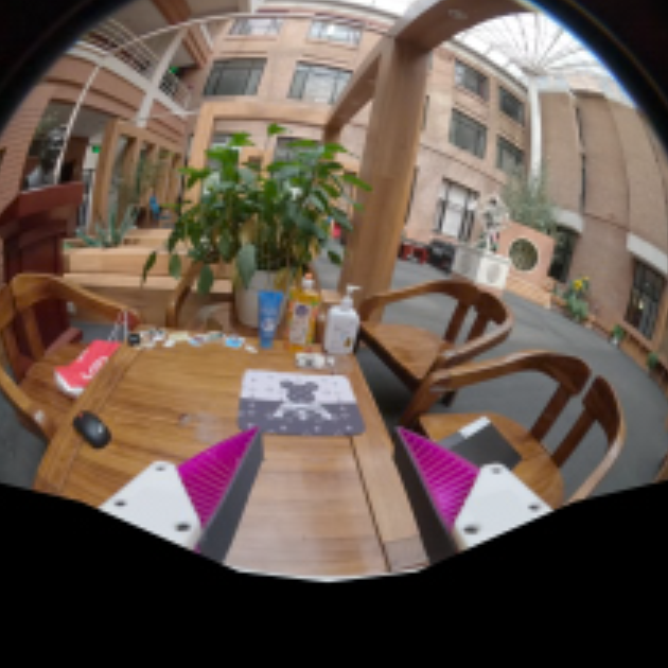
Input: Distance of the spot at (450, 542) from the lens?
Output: It's roughly 2.3 in from the lens.
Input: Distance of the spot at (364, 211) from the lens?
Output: It's roughly 66.0 in from the lens.
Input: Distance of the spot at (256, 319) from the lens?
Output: It's roughly 47.5 in from the lens.
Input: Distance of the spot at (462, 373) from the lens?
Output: It's roughly 33.3 in from the lens.
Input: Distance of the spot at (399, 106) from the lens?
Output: It's roughly 53.0 in from the lens.
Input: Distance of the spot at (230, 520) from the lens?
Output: It's roughly 3.3 in from the lens.
